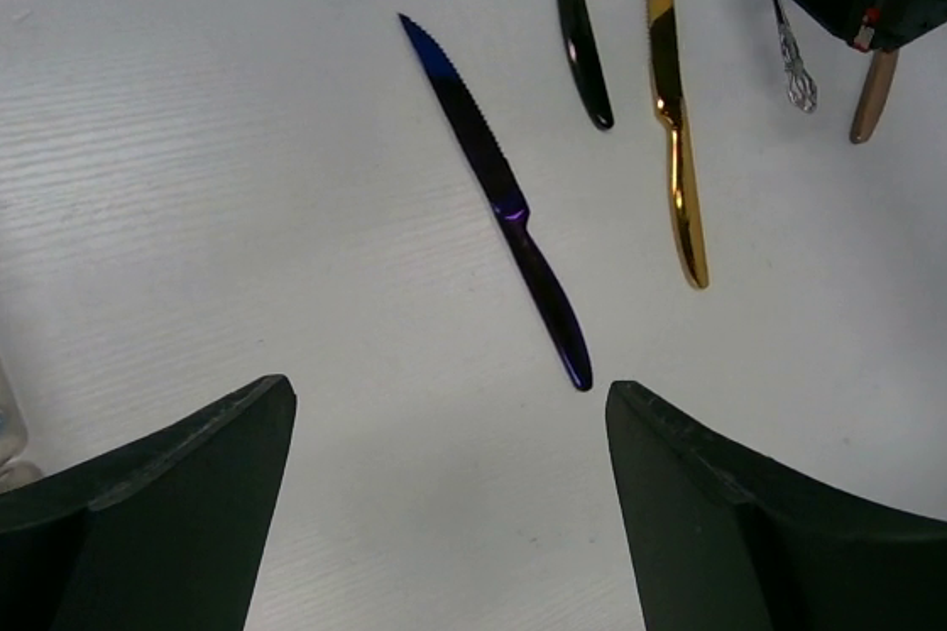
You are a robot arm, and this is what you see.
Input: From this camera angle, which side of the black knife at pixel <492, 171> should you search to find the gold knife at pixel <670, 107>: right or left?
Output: right
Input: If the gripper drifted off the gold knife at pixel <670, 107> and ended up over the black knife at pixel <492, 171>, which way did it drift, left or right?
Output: left
